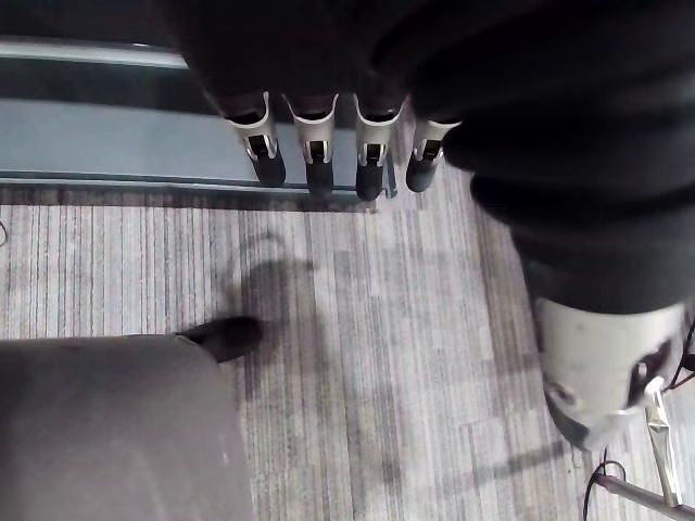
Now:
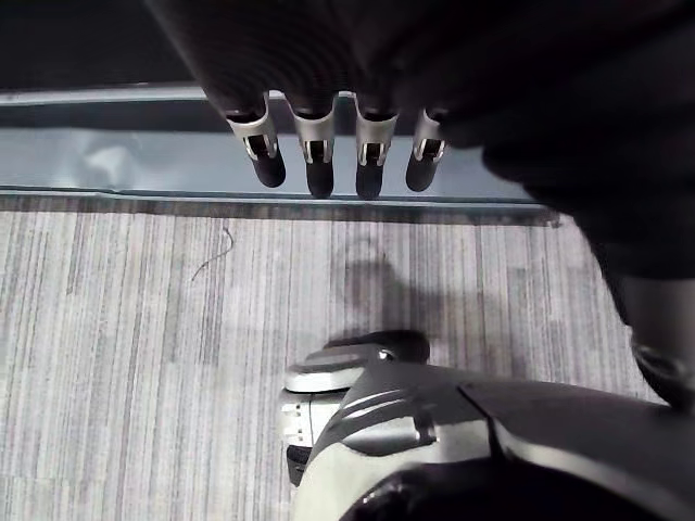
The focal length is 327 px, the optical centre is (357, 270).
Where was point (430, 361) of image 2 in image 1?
[264, 346]
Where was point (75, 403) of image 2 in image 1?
out of view
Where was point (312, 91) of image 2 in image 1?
on the gripper
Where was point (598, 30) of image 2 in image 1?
on the gripper
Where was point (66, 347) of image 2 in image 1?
out of view
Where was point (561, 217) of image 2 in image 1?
[377, 205]
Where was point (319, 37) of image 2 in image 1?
on the gripper
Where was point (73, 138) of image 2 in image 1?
out of view
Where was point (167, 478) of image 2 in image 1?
out of view
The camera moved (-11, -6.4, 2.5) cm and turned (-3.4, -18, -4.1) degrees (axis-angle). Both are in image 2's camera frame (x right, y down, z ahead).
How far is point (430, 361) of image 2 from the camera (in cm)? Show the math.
Match in image 1: (264, 346)
Lens distortion: small
With the camera's turn undone = (264, 346) rotated by (3.4, 18, 4.1) degrees = (365, 320)
Shift in x = 365 - 430 = -65 px
Pixels from centre = 365 - 357 = 8 px
Depth = (focal length * move right - pixels from centre * move ahead) / shift = (327 * (-11) - 8 * 2.5) / (-65) = (-3597 - 20) / (-65) = -3617 / (-65) = 55.6 cm
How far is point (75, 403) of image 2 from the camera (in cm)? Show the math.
Match in image 1: out of view, so can't triangulate
Estimated depth ≈ 54.7 cm
